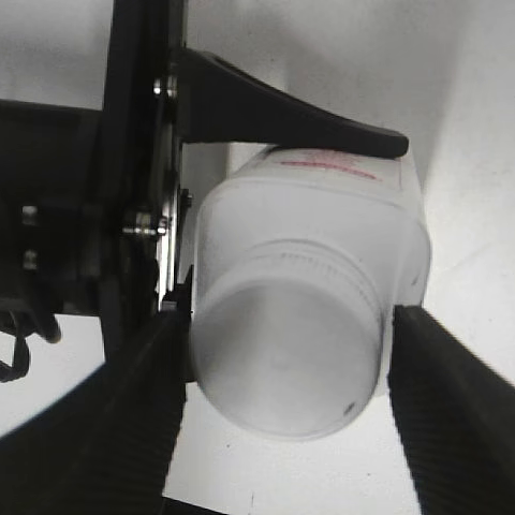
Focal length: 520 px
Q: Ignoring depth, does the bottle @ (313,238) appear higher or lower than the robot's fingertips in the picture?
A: Higher.
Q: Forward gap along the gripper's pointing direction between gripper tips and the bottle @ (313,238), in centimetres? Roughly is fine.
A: 1 cm.
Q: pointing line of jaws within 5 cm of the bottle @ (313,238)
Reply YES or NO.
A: YES.
